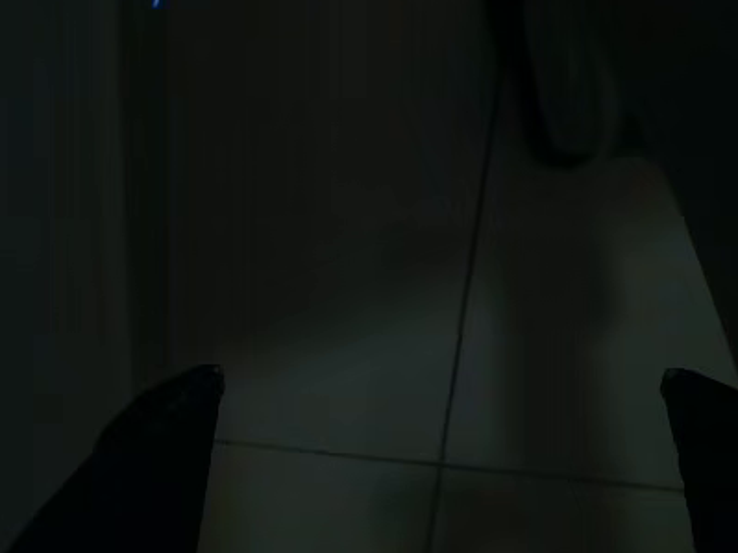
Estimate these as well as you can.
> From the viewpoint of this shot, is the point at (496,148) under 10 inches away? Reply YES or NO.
NO
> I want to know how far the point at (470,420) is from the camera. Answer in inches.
25.1 inches or so.
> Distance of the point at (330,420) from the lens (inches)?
The depth is 25.4 inches.
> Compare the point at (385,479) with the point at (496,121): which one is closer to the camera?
I'd say the point at (496,121).
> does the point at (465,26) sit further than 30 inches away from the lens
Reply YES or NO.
NO
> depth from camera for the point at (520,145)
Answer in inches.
The camera is 22.0 inches from the point at (520,145).
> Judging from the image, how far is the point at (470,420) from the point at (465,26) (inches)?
It's about 12.6 inches.
